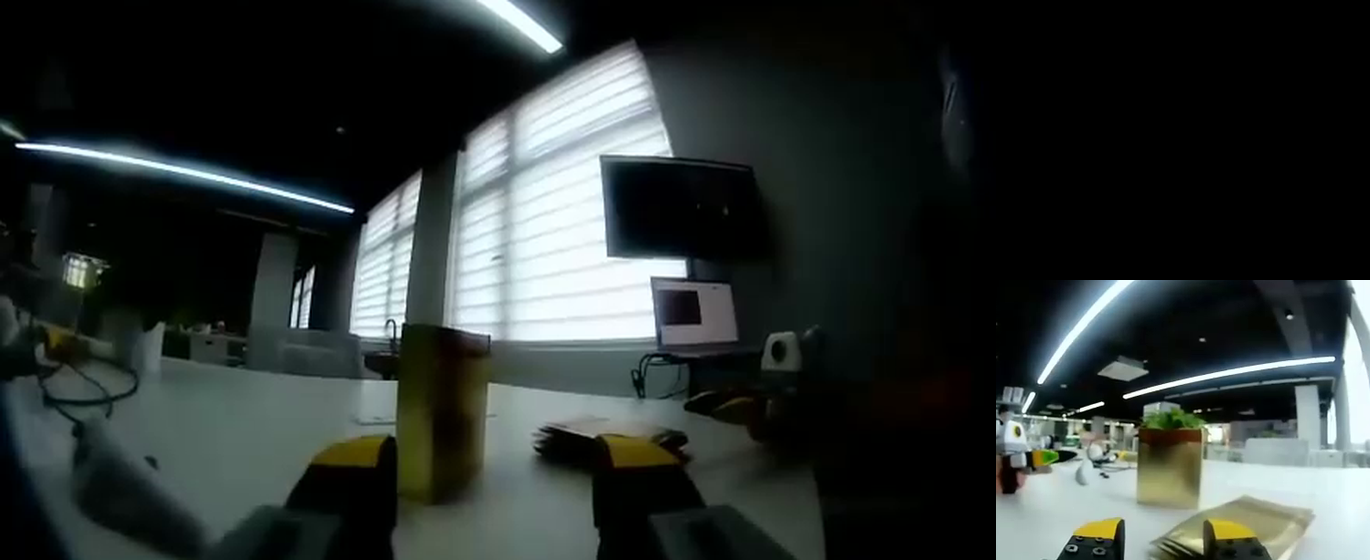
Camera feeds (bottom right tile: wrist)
the spot at pixel [1233, 326] ↔ the gold mask box at [1171, 465] distance - 328 centimetres
the gold mask box at [1171, 465] z-depth - 34 centimetres
Distance (the spot at pixel [1196, 500], the spot at pixel [1077, 395]) - 587 centimetres
estimated depth of the spot at pixel [1303, 386] - 523 centimetres
nearer to lens (the spot at pixel [1090, 498] / the spot at pixel [1128, 420]) - The spot at pixel [1090, 498]
range the spot at pixel [1090, 498] to the spot at pixel [1128, 420] - 524 centimetres
depth to the spot at pixel [1196, 500] - 34 centimetres
